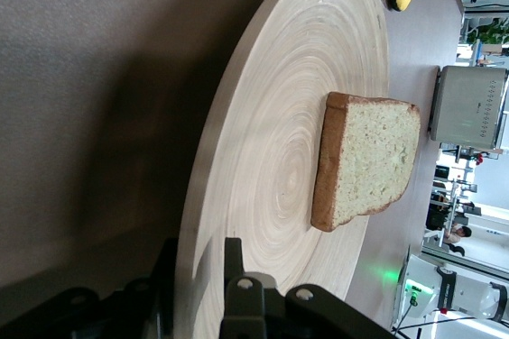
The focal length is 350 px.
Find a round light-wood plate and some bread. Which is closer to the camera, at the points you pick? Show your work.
Round light-wood plate: at (315, 41), depth ≈ 22.3 cm
Bread: at (369, 141), depth ≈ 30.1 cm
Depths: 22.3 < 30.1
Closer to the camera: round light-wood plate
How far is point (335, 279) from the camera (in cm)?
33.6
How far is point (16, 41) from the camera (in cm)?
10.4
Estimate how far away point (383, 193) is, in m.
0.334
